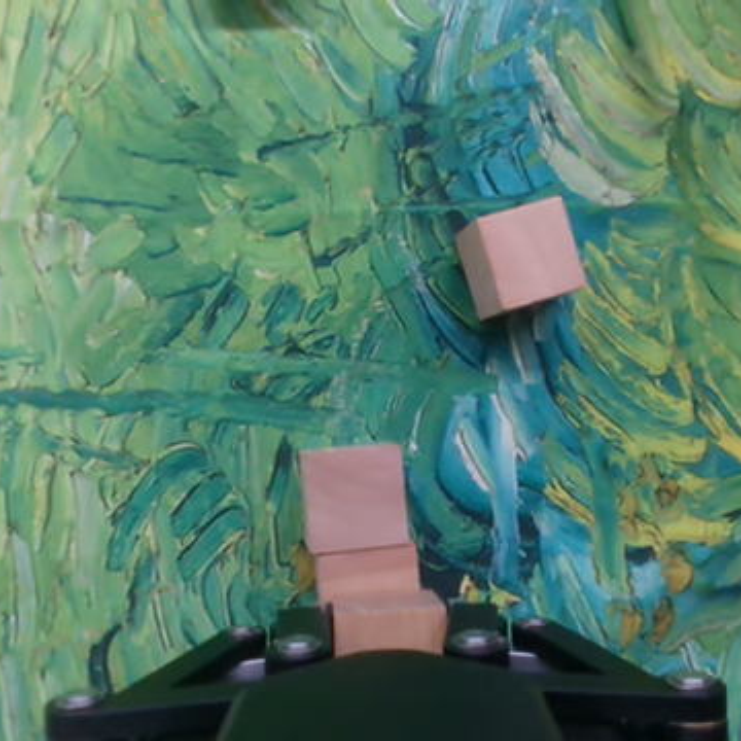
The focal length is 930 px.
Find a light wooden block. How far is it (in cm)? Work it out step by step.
Location: (353, 476)
Edges: (350, 447), (359, 551)
Size in pixels = sqrt((359 - 350)^2 + (551 - 447)^2) = 104 px
Actual size ≈ 3.1 cm
Distance from the camera = focal length * actual size / size in pixels = 930 * 3.1 / 104 = 27.7 cm
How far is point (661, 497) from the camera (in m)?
0.322
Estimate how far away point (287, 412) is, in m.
0.304
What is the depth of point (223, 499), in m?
0.299
